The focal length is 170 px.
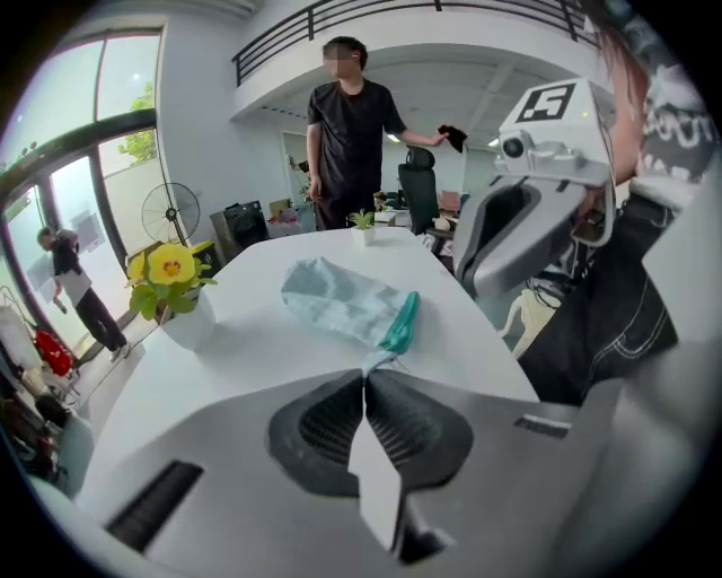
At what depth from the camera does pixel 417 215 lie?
1102mm

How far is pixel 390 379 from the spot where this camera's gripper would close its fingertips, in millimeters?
22

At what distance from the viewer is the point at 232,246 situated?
76.06 inches

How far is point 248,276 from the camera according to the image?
0.367 m

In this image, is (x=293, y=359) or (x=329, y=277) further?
(x=329, y=277)

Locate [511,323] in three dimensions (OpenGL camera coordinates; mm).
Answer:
(1023, -251, -924)

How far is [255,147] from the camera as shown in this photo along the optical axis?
2.219m

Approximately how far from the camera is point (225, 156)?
183.3 cm

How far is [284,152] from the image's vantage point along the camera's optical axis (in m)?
2.789

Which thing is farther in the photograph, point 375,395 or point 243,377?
point 243,377

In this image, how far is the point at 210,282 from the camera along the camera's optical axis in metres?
0.213

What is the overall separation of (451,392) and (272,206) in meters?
3.668

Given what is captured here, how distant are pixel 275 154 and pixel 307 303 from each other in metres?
3.921

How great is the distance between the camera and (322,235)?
22.46 inches

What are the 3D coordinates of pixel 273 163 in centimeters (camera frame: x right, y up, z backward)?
(-170.8, 240.5, -265.3)

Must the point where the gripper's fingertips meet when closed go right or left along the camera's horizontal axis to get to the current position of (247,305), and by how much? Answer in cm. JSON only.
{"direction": "left", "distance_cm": 21.5}

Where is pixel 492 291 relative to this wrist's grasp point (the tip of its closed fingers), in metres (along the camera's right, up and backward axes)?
(0.070, 0.050, 0.023)

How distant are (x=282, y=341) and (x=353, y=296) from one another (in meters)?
0.115

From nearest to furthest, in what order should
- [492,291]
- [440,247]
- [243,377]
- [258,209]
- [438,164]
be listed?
[492,291] → [243,377] → [440,247] → [258,209] → [438,164]

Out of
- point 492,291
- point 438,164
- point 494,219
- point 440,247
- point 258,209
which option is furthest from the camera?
point 438,164

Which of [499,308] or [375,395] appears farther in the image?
[499,308]

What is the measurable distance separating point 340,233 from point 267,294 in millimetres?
358

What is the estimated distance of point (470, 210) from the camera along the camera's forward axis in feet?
0.390

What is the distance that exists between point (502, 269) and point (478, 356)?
14.3cm

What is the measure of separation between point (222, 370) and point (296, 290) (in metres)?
0.144

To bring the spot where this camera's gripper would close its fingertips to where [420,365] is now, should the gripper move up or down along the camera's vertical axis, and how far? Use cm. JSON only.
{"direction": "down", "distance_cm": 3.3}

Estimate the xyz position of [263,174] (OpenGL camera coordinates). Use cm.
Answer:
(-181.3, 208.0, -254.8)
